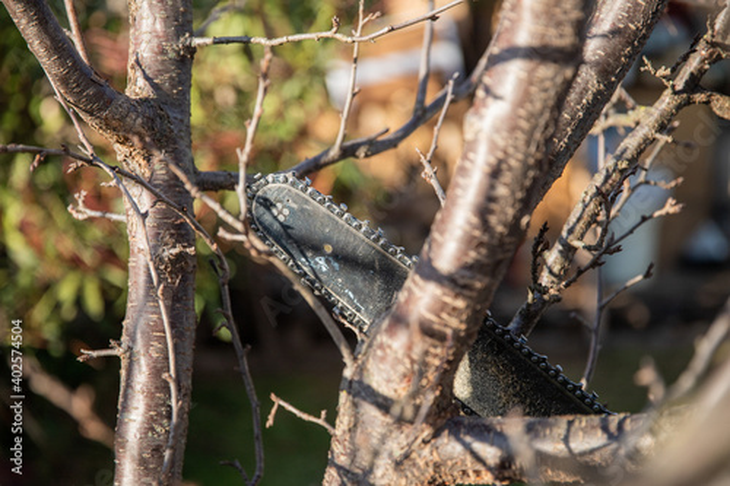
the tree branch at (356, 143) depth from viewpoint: 0.991 meters
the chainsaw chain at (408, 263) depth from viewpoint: 0.843 meters
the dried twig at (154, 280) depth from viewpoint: 0.798 meters
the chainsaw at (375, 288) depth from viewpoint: 0.848 meters
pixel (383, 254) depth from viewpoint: 0.846 meters
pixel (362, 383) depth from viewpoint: 0.726 meters
